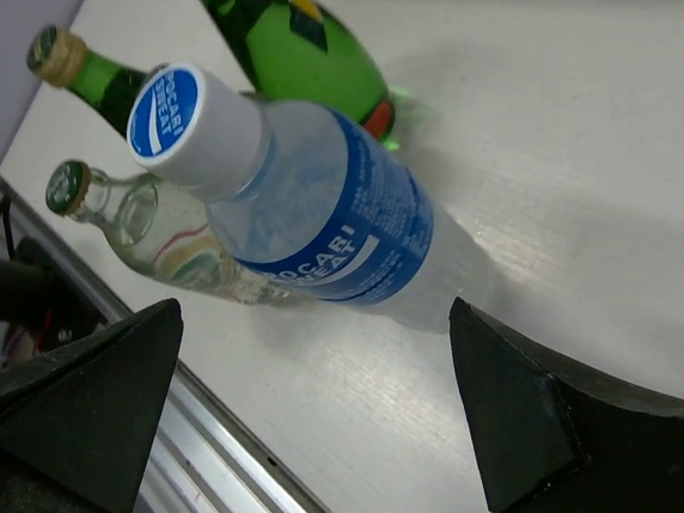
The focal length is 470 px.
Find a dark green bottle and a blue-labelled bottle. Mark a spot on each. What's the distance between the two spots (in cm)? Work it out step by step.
Dark green bottle: at (294, 52), depth ≈ 24.5 cm
Blue-labelled bottle: at (313, 207), depth ≈ 13.6 cm
Gap in the image plane ≈ 9.3 cm
Depth gap = 24.5 - 13.6 = 10.9 cm
Distance = sqrt(gap in the image plane^2 + depth gap^2) = sqrt(9.3^2 + 10.9^2) = 14.3 cm
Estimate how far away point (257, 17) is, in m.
0.23
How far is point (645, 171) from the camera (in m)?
0.24
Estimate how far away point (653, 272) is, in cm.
22.8
